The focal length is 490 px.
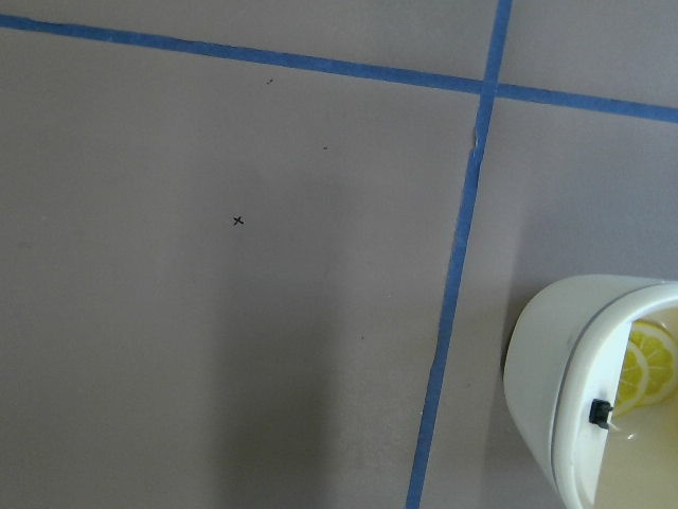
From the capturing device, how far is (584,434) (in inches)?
8.94

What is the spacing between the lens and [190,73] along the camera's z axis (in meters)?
0.37

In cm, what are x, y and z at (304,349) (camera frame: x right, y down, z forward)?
(-2.7, 7.3, 37.2)

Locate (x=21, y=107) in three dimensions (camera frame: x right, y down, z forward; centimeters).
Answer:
(-25.1, -11.4, 38.4)

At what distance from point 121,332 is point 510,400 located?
11.51 inches

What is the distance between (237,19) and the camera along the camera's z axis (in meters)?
0.37

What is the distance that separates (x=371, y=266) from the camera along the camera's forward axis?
0.37m

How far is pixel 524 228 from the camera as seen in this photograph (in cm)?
35.6

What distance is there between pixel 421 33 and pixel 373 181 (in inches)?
4.45

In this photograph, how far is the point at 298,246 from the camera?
1.213 ft

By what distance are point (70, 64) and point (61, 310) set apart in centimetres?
19.2

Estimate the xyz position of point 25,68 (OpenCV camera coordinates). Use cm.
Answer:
(-24.7, -14.5, 38.3)

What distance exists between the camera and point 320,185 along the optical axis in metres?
0.37

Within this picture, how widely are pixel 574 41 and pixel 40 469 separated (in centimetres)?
52.4

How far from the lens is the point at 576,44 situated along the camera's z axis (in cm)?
34.9

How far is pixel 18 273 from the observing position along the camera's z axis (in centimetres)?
38.8

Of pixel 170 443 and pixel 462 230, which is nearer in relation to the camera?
pixel 462 230

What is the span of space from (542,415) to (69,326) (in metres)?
0.35

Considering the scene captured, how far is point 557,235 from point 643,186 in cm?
6.9
